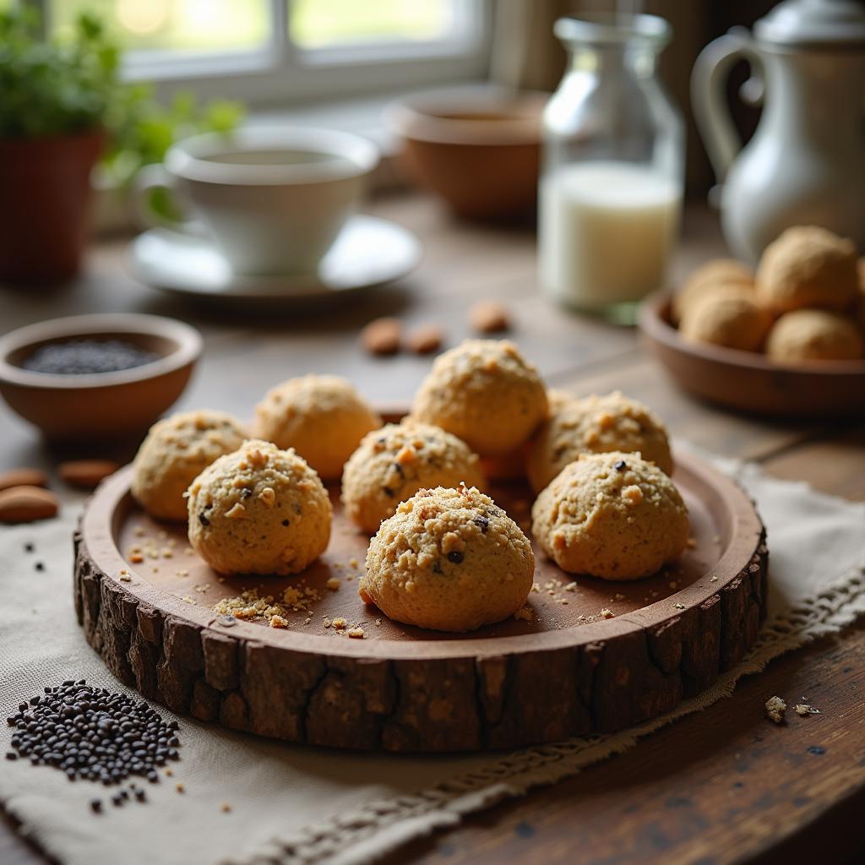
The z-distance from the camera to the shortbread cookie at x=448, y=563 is 62 cm.
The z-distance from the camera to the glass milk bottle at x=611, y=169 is 94 cm.
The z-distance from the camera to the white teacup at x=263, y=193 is 91 cm.
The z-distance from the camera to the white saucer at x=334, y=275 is 96 cm.
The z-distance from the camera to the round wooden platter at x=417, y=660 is 60 cm.
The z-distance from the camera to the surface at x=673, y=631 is 62 cm.
